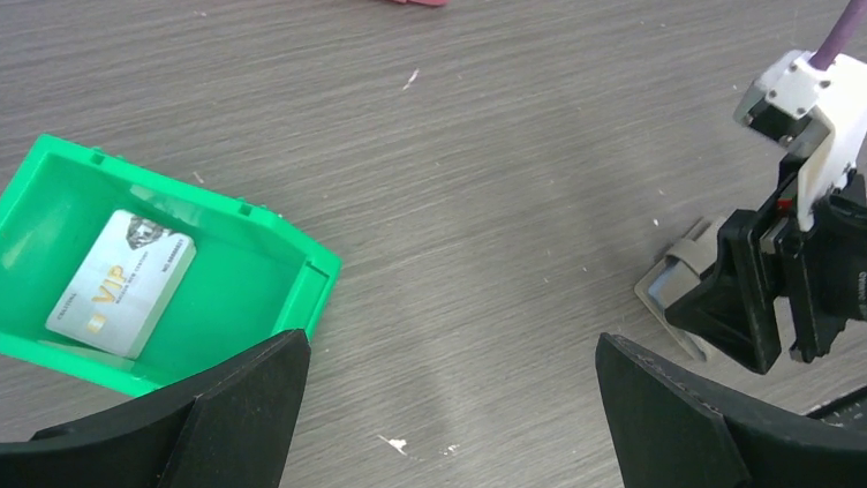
### How far left or right of the fingertips is the green tray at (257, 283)?
Left 14.2 cm.

### how far forward must the claw go to be level with the green tray
14.6 cm.

### Please find the distance between the pale whitish printed credit card and the gripper's fingertips.
28.5 cm.

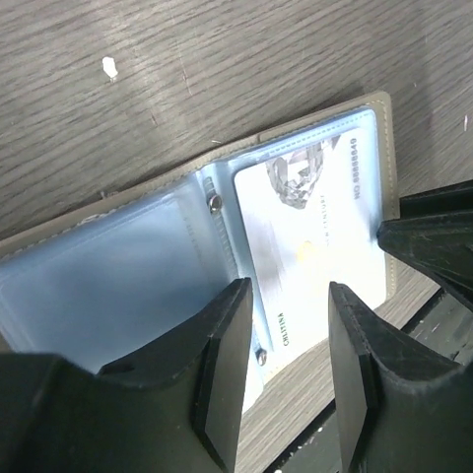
### How far left or right of the fingertips is the pale whitish printed credit card?
Right 0.8 cm.

### how far forward must the claw go to be level with the pale whitish printed credit card
2.6 cm.

